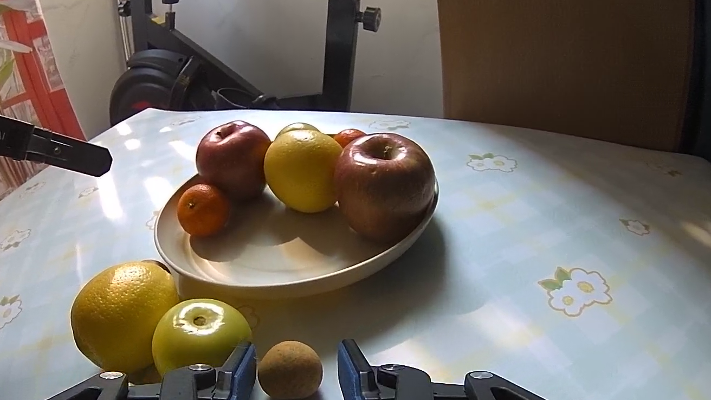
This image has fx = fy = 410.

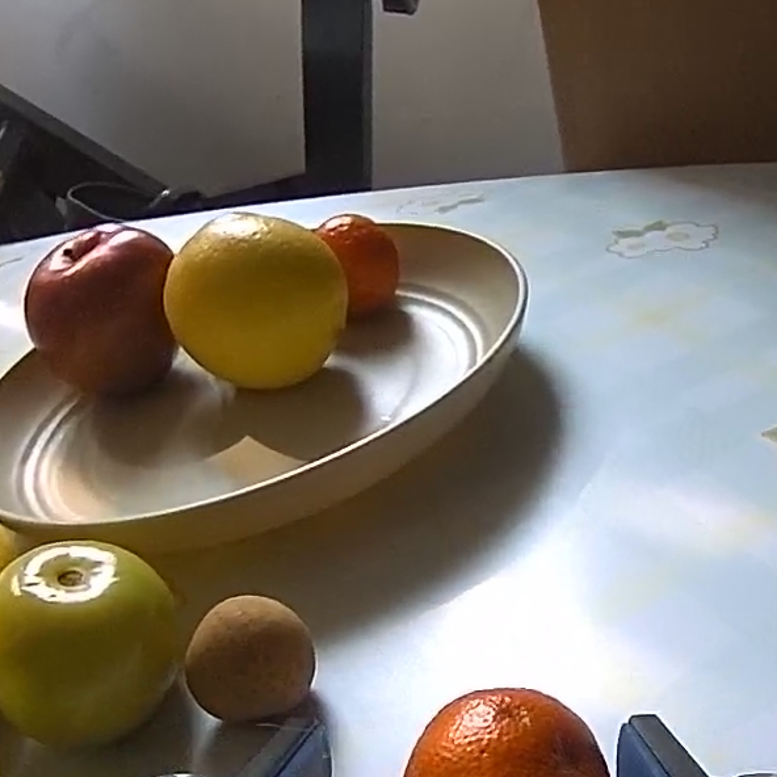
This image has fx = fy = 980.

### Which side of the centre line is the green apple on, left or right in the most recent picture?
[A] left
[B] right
A

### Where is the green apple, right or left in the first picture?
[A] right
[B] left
B

